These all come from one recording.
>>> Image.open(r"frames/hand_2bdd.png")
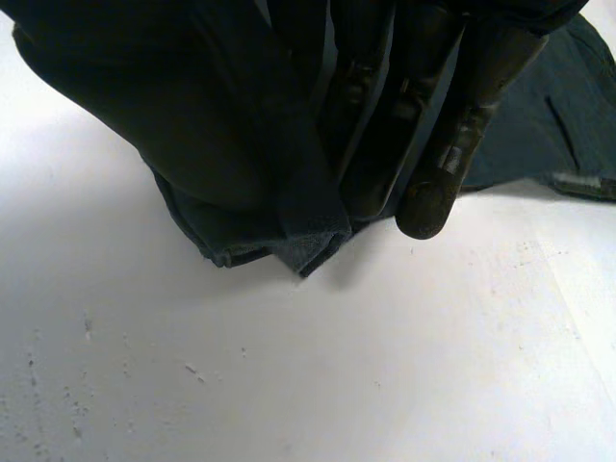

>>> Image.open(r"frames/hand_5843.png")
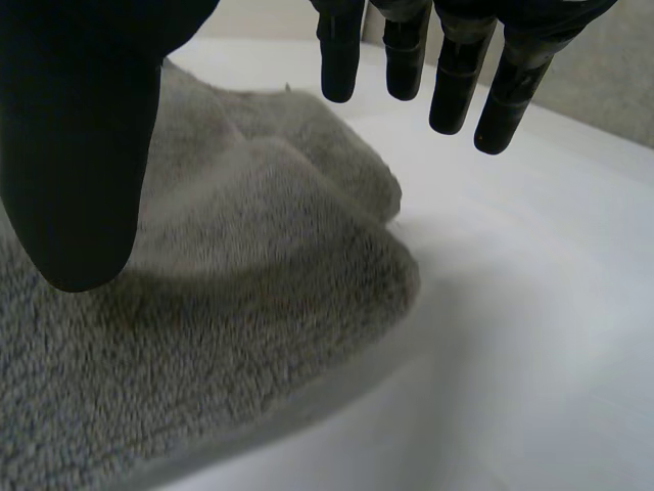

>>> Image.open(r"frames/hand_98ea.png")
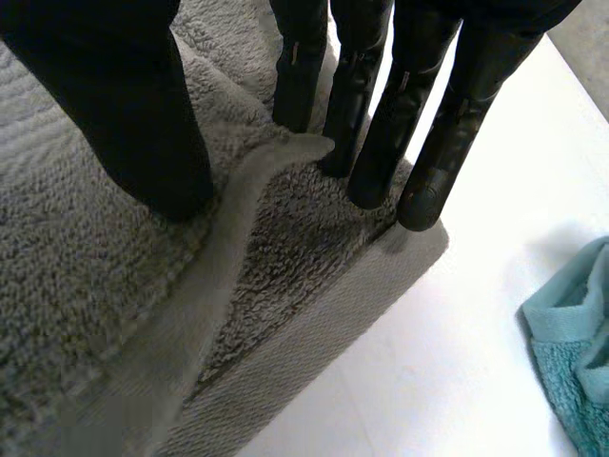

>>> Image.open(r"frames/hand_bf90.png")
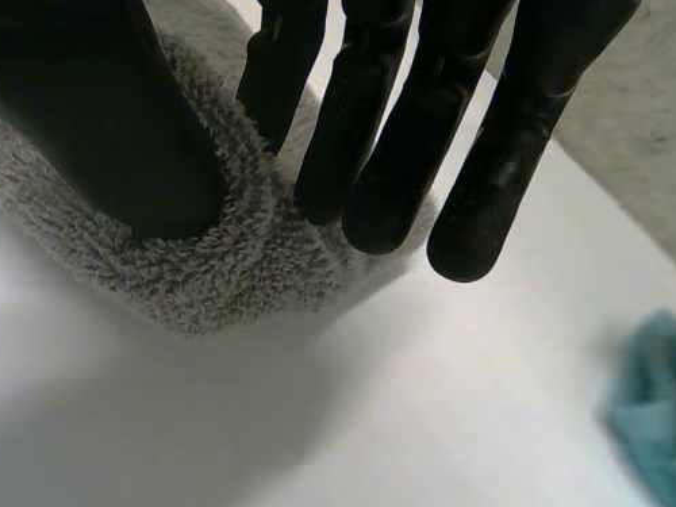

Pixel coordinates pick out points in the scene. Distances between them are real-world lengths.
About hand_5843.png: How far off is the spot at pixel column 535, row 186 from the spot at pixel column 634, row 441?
22.7 centimeters
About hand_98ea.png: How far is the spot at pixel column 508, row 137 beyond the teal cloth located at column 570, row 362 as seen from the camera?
11.7 centimeters
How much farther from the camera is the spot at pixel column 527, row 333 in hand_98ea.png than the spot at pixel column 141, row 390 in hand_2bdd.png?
8.8 centimeters
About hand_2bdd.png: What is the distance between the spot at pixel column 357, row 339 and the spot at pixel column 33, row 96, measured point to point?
13.9 centimeters
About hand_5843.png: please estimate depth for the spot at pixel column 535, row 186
33.4 centimeters
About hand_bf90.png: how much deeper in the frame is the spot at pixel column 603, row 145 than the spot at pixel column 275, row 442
48.8 centimeters
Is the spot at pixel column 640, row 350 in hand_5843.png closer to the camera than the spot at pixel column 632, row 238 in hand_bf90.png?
Yep
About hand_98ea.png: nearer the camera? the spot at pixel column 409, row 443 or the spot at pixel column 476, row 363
The spot at pixel column 409, row 443
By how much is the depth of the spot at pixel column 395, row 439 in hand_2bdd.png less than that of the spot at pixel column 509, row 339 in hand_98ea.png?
5.2 centimeters
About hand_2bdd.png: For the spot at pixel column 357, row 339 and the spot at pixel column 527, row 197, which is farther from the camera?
The spot at pixel column 527, row 197
